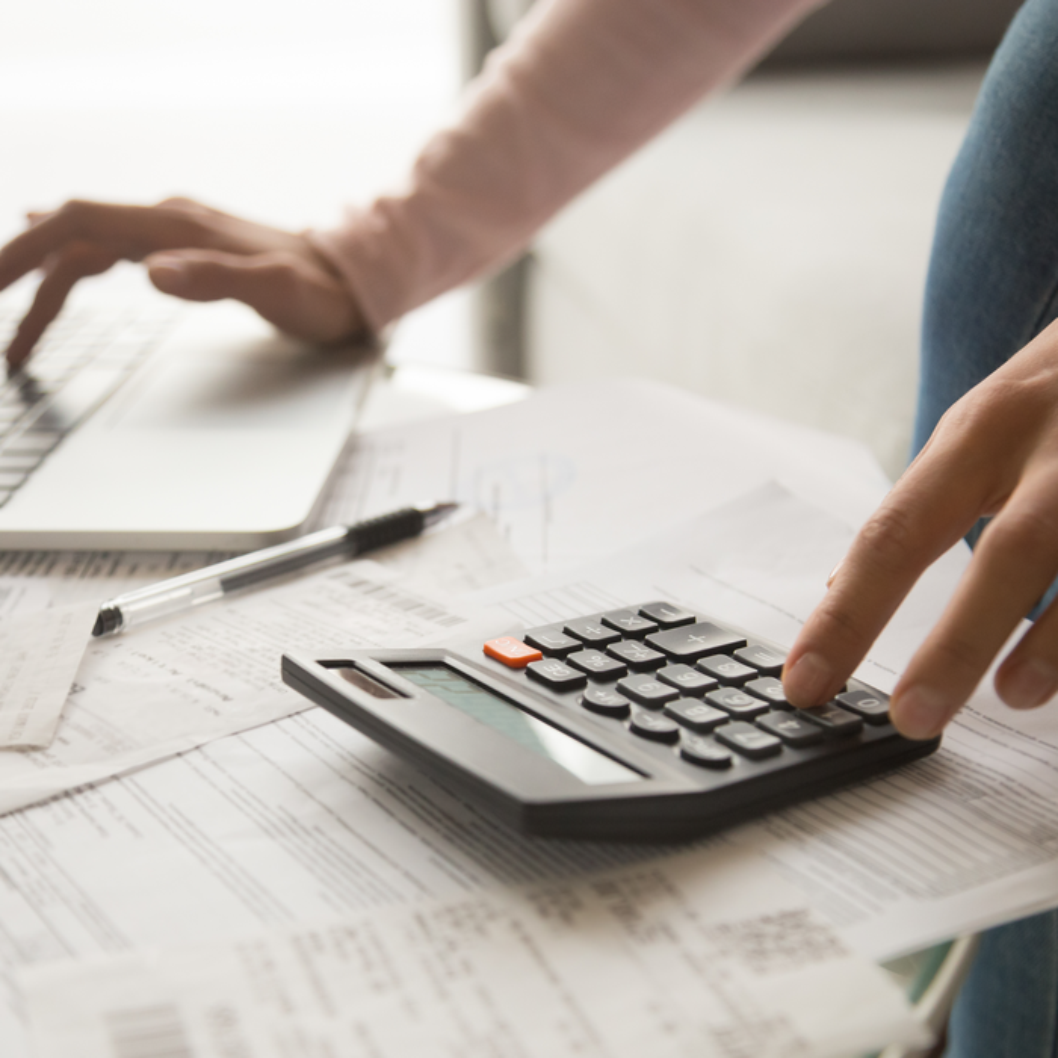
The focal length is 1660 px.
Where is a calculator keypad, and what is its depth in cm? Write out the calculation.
Location: (685, 686)
Endpoints: (485, 644), (884, 723)
Apparent size = sqrt((884 - 485)^2 + (723 - 644)^2) = 407 px
Physical size ≈ 8.9 cm
Distance = focal length * physical size / apparent size = 1660 * 8.9 / 407 = 36.3 cm
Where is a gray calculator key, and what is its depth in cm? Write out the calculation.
Location: (696, 641)
Endpoints: (647, 641), (744, 640)
Apparent size = sqrt((744 - 647)^2 + (641 - 640)^2) = 97 px
Physical size ≈ 2.2 cm
Distance = focal length * physical size / apparent size = 1660 * 2.2 / 97 = 37.6 cm
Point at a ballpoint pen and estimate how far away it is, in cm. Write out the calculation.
Location: (265, 567)
Endpoints: (95, 621), (455, 504)
Apparent size = sqrt((455 - 95)^2 + (621 - 504)^2) = 379 px
Physical size ≈ 10.2 cm
Distance = focal length * physical size / apparent size = 1660 * 10.2 / 379 = 44.7 cm
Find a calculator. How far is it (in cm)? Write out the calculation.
Location: (609, 723)
Endpoints: (283, 677), (936, 745)
Apparent size = sqrt((936 - 283)^2 + (745 - 677)^2) = 657 px
Physical size ≈ 13.8 cm
Distance = focal length * physical size / apparent size = 1660 * 13.8 / 657 = 34.9 cm
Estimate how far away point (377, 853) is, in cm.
33.1
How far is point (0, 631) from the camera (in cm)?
41.6
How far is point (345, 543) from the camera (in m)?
0.469
